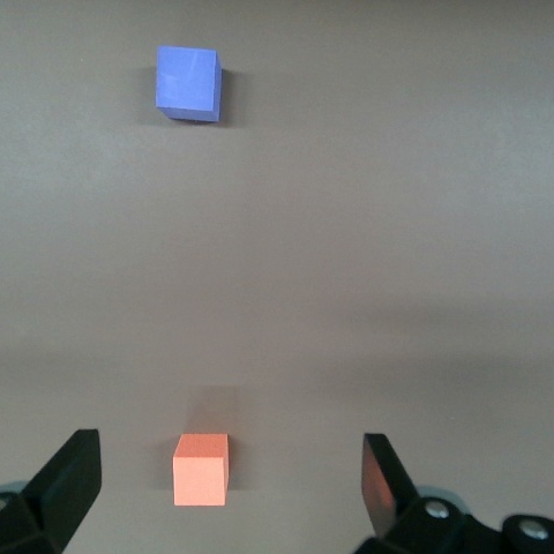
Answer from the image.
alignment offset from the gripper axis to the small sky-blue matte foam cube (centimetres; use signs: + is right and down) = (-6.5, -23.7)
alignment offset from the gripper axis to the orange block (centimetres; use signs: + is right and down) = (-6.2, +19.4)
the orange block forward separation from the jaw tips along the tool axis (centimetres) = 35.1
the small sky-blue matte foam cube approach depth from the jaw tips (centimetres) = 32.3
